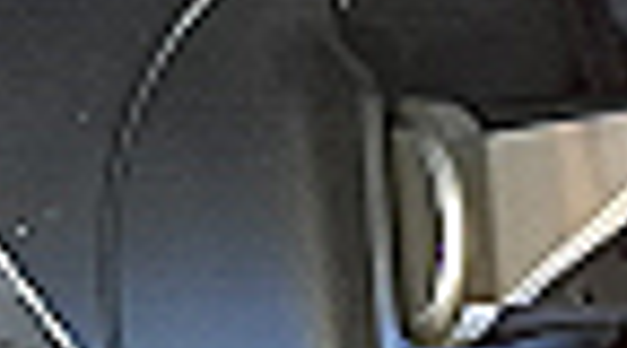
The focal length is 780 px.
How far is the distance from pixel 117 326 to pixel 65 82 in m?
0.128

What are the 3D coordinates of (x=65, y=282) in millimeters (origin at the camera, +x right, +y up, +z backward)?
(-123, -54, -376)

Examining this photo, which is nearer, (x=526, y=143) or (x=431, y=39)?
(x=526, y=143)

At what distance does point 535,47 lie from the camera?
53.2 centimetres

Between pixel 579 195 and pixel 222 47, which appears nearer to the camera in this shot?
pixel 579 195

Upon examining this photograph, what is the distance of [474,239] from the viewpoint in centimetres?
34.4

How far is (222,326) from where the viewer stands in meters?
0.397

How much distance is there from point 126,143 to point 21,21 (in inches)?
3.26

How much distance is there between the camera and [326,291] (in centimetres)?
40.9

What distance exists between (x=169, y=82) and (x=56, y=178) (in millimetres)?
80

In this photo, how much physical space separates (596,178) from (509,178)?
40 millimetres

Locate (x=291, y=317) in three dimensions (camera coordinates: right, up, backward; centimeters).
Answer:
(-1.2, -7.5, -40.6)

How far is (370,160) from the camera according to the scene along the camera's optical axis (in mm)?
406

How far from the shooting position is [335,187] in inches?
16.43

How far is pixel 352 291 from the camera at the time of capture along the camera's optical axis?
408 millimetres

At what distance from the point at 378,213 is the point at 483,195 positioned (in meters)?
0.075

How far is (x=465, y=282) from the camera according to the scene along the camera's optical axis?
13.80 inches

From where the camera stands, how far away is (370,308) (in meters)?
0.405

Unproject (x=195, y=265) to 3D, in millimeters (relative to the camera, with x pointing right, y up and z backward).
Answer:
(-61, -47, -400)

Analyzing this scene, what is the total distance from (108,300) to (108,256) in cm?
2.2

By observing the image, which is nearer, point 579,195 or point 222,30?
point 579,195
